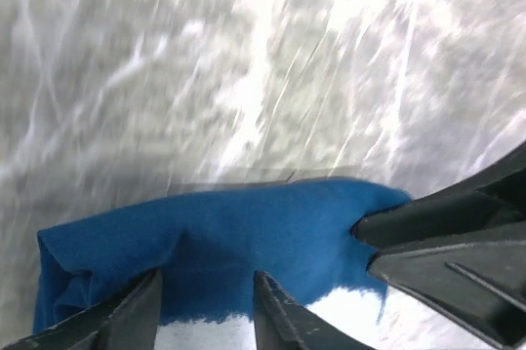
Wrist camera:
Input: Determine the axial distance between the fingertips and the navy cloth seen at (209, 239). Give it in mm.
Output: Approximately 12 millimetres.
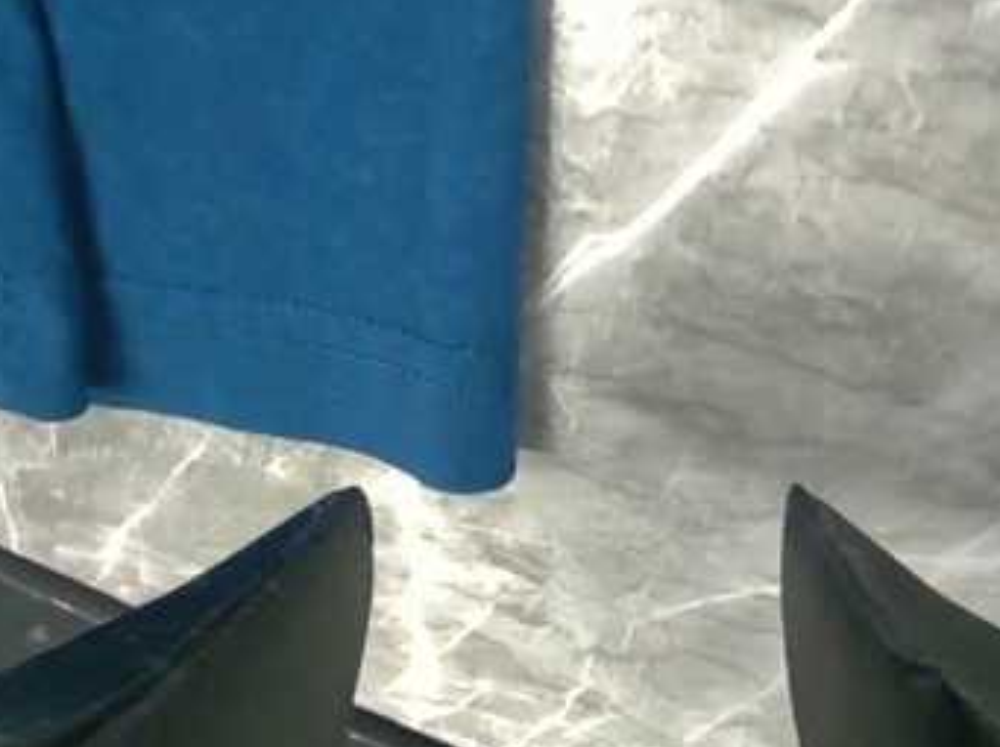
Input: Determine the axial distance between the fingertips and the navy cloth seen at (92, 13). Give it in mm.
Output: Approximately 65 millimetres.
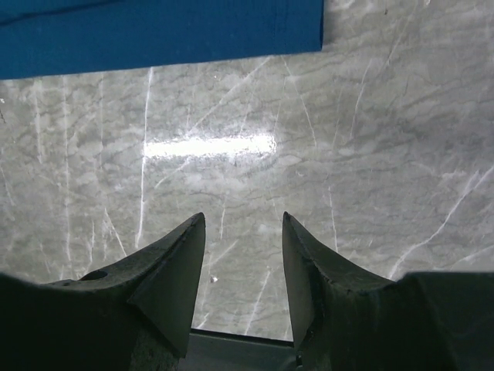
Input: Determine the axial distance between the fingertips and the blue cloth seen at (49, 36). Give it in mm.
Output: Approximately 141 millimetres.
